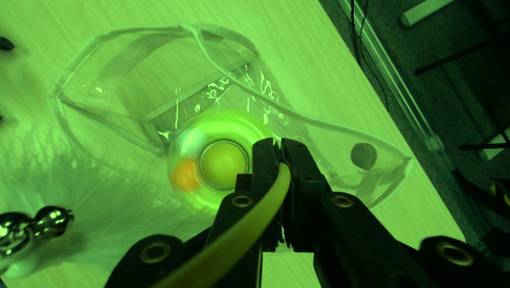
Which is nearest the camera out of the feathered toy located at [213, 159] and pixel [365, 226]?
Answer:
Pixel [365, 226].
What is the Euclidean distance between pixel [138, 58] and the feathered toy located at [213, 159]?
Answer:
20.3 centimeters.
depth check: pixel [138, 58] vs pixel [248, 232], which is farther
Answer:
Pixel [138, 58].
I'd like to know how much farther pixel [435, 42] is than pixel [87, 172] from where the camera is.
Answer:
87.9 centimeters.
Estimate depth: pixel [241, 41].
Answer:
31.5 centimeters.
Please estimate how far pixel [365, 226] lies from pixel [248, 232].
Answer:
2.7 centimeters.
